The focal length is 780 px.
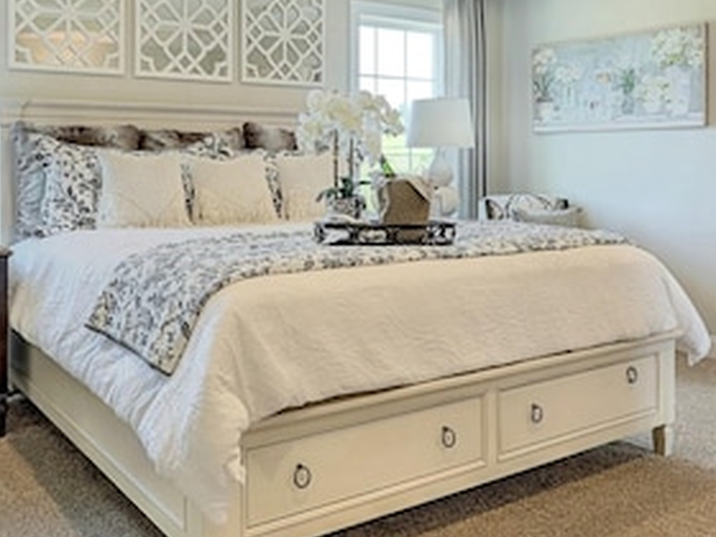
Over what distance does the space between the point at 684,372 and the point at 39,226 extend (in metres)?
3.39

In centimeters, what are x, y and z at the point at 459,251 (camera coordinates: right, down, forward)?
(31, -6, 257)

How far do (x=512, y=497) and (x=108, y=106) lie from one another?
2614 millimetres

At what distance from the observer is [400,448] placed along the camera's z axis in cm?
236

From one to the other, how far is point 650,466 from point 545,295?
2.79 feet

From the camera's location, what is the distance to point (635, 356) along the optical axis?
3018 millimetres

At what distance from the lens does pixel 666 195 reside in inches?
191

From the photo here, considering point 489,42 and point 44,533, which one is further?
point 489,42

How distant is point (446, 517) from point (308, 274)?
95 centimetres

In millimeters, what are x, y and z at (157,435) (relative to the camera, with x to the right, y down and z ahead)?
(-498, 402, 1952)

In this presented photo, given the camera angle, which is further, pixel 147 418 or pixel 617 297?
pixel 617 297

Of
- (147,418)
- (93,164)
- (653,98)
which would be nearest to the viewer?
(147,418)

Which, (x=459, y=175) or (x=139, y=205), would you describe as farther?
(x=459, y=175)

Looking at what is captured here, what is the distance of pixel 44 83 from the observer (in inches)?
147

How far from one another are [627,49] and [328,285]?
3.52 m

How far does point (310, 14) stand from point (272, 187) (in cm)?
143

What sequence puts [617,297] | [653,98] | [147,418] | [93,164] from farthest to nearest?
[653,98], [93,164], [617,297], [147,418]

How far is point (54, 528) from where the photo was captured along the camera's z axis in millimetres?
2406

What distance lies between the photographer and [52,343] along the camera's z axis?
2774mm

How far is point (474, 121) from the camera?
5518 millimetres

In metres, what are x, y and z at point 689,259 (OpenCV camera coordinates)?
(1.91, -0.08, 4.81)

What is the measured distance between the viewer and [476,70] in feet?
17.9

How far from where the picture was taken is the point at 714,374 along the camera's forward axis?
442cm
